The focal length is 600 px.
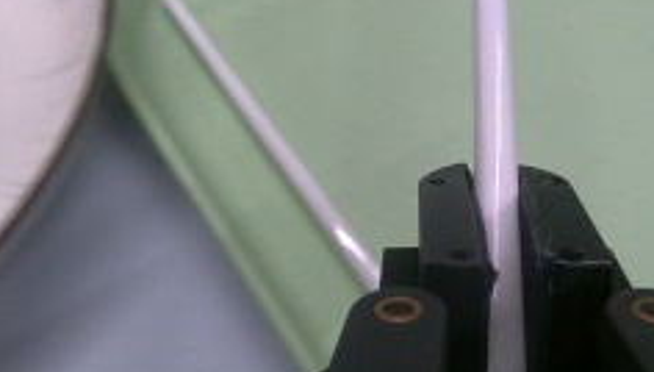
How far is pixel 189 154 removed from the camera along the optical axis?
0.157 meters

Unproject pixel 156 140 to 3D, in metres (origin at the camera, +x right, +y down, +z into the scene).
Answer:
(-0.040, -0.011, 0.155)

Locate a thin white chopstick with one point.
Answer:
(489, 84)

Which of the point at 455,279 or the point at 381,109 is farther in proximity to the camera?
the point at 381,109

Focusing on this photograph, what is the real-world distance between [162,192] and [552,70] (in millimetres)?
110

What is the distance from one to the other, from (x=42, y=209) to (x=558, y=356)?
13.0 centimetres

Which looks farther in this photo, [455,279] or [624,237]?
[624,237]

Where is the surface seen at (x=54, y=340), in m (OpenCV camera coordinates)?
(-0.060, 0.035, 0.146)

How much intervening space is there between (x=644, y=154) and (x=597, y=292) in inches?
3.92

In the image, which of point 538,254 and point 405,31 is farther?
point 405,31

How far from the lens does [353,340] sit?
0.221ft

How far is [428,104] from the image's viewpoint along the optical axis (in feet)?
0.527

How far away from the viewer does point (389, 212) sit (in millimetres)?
151

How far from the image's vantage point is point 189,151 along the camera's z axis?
0.158m

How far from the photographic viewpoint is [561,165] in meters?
0.154

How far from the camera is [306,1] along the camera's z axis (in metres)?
0.173

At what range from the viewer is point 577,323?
0.074 metres

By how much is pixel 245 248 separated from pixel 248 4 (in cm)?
6.9
